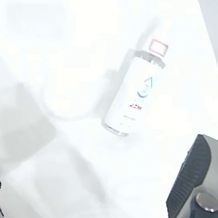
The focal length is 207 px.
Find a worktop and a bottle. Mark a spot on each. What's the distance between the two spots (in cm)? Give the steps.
Worktop: pixel (45, 10), depth ≈ 23.1 cm
Bottle: pixel (137, 91), depth ≈ 23.0 cm
Gap across the image ≈ 14.0 cm
Depth gap = 23.1 − 23.0 = 0.1 cm
Straight-line distance = √(gap across the image² + depth gap²) = √(14.0² + 0.1²) = 14.0 cm
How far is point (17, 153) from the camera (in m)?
0.30
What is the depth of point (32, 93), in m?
0.27
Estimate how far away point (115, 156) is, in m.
0.30
